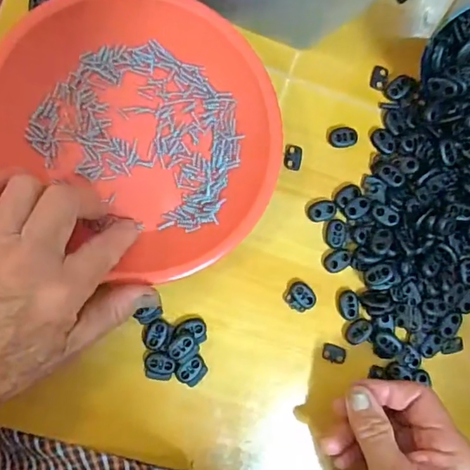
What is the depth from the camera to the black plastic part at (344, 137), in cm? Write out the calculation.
Edges: (327, 137), (358, 137)
Physical size parallel to the image plane ≈ 2.3 cm
Apparent size = 358 − 327 = 31 px
Focal length ≈ 480 px
Distance = focal length × physical size / apparent size = 480 × 2.3 / 31 = 35.6 cm
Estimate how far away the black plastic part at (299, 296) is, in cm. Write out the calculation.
Edges: (288, 283), (311, 308)
Physical size parallel to the image plane ≈ 2.5 cm
Apparent size = √((311 − 288)² + (308 − 283)²) = 34 px
Distance = focal length × physical size / apparent size = 480 × 2.5 / 34 = 35.3 cm
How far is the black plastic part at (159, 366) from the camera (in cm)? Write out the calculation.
Edges: (144, 365), (175, 365)
Physical size parallel to the image plane ≈ 2.2 cm
Apparent size = 175 − 144 = 31 px
Distance = focal length × physical size / apparent size = 480 × 2.2 / 31 = 34.1 cm
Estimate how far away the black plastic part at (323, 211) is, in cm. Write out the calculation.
Edges: (306, 211), (336, 211)
Physical size parallel to the image plane ≈ 2.2 cm
Apparent size = 336 − 306 = 30 px
Distance = focal length × physical size / apparent size = 480 × 2.2 / 30 = 35.2 cm
